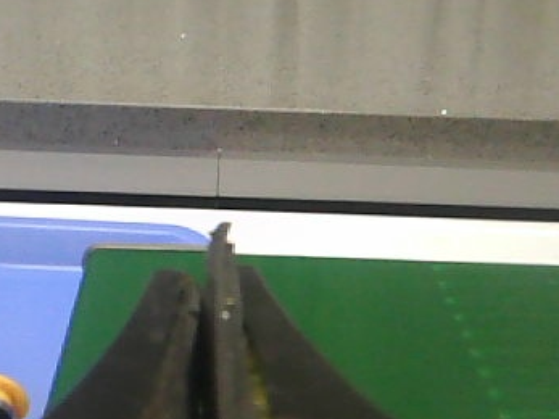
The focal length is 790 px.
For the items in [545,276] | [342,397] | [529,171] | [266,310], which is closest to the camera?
[342,397]

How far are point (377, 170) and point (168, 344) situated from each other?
57.8 centimetres

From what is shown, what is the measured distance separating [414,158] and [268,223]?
0.428 feet

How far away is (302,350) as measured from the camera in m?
0.093

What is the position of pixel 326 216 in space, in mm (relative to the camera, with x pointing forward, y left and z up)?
(677, -39, -6)

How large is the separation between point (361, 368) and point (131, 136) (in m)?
0.304

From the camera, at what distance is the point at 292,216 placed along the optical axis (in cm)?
67.4

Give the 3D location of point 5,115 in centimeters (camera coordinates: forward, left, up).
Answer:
(61.2, 21.9, 7.5)

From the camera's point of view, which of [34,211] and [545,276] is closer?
[545,276]

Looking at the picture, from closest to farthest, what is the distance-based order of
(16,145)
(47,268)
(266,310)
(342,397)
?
(342,397) → (266,310) → (47,268) → (16,145)

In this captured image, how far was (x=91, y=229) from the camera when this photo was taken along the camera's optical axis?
1.863 feet

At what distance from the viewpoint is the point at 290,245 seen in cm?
63.2

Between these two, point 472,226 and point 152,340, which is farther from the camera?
point 472,226

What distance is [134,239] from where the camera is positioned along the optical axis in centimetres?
57.4

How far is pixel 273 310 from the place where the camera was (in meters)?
0.103

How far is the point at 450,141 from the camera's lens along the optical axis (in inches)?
25.61

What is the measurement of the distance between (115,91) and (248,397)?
0.583 metres

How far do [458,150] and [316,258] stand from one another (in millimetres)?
216

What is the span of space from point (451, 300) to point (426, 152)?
8.40 inches

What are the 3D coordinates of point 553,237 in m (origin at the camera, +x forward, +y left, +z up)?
(0.674, -0.220, -0.021)

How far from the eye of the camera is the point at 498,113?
657 mm

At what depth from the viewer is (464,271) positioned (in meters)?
0.494

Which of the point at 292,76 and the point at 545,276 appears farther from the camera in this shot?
the point at 292,76
